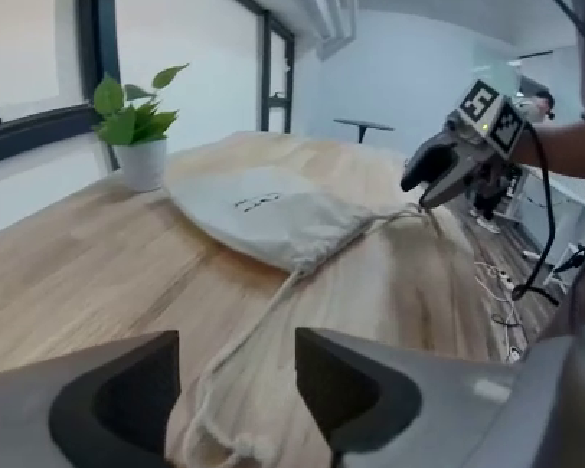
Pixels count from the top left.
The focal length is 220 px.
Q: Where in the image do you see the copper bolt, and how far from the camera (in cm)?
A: I don't see the copper bolt anywhere in the frame.
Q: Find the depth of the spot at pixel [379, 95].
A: 294.3 centimeters, roughly.
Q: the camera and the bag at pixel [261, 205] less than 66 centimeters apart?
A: yes
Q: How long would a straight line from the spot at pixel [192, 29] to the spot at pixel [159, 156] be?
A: I get 117.9 centimeters.
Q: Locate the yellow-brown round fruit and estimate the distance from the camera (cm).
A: There isn't a yellow-brown round fruit in this view.
